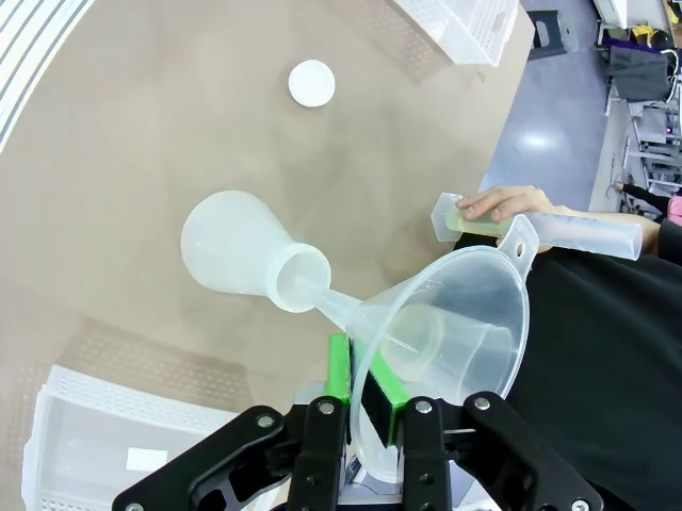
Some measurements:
Does the camera see the funnel at (458, 319) from a shorter distance than the spot at pixel (234, 219)?
(A) Yes
(B) No
Answer: A
Quick one: the spot at pixel (198, 483) nearer the lens than the spot at pixel (667, 166)?
(A) Yes
(B) No
Answer: A
How far away from the viewer does the spot at pixel (32, 133) sit?
(A) 25 cm
(B) 18 cm
(C) 36 cm
Answer: A
Say which is more distant from the camera: the spot at pixel (408, 48) or the spot at pixel (50, 365).
(A) the spot at pixel (50, 365)
(B) the spot at pixel (408, 48)
Answer: B
How far into the scene is the spot at pixel (326, 232), counting from the camera?
(A) 154 cm
(B) 103 cm
(C) 69 cm
(D) 46 cm
Answer: D
How far does the spot at pixel (198, 483) sit from the funnel at (458, 319)?
(A) 16 cm
(B) 8 cm
(C) 32 cm
(D) 65 cm
Answer: A
